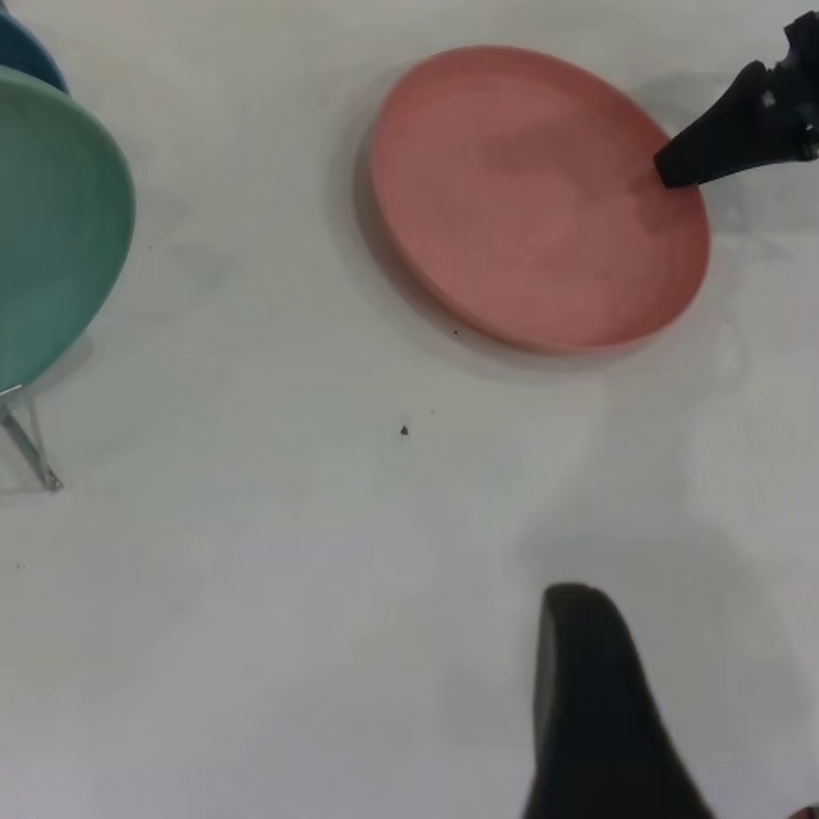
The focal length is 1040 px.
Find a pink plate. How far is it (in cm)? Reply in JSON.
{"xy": [524, 203], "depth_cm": 59.2}
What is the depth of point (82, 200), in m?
0.383
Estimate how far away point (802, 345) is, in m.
0.616
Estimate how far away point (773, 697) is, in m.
0.506
